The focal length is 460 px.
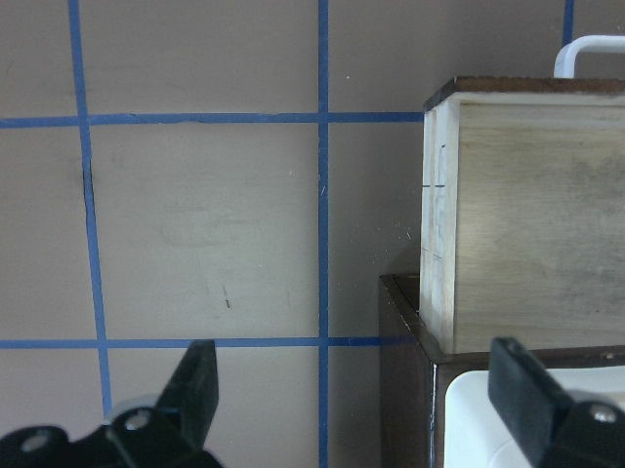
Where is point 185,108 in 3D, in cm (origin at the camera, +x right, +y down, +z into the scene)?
(-13.3, -12.3, 45.0)

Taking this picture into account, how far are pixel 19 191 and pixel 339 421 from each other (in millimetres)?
413

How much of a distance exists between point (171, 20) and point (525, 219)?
36.8 cm

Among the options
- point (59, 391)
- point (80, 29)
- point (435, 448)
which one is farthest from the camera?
point (59, 391)

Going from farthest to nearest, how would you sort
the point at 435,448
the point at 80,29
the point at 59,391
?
the point at 59,391 > the point at 80,29 > the point at 435,448

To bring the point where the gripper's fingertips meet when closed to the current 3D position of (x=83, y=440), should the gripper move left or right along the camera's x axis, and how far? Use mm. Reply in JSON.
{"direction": "left", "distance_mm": 64}

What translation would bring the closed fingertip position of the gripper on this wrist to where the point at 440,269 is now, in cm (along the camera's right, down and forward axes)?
(7.4, -1.3, 16.4)

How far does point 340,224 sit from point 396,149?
0.095 metres

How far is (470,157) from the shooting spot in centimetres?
33.5

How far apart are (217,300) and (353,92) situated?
25.5cm

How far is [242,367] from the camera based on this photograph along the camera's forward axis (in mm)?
491

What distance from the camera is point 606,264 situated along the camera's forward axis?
34.9 centimetres

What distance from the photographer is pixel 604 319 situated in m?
0.353

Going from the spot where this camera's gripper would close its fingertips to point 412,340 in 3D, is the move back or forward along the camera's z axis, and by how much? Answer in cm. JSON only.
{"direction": "forward", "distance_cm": 16.2}

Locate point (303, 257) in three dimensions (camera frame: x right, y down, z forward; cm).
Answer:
(-1.8, 2.6, 47.4)

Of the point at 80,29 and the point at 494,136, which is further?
the point at 80,29

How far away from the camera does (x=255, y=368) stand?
19.33 inches

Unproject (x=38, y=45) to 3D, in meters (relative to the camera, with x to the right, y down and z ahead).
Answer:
(-0.273, -0.182, 0.439)

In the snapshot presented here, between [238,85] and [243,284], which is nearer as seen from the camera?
[238,85]

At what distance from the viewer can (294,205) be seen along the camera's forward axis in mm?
465

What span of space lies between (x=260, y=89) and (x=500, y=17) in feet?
0.798

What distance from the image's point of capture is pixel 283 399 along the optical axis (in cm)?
49.7

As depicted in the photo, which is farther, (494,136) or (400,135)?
(400,135)

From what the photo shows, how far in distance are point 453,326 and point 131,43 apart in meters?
0.393

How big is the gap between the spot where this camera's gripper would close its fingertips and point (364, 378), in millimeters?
358

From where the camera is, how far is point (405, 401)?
0.355 metres

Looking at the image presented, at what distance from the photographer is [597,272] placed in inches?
13.77
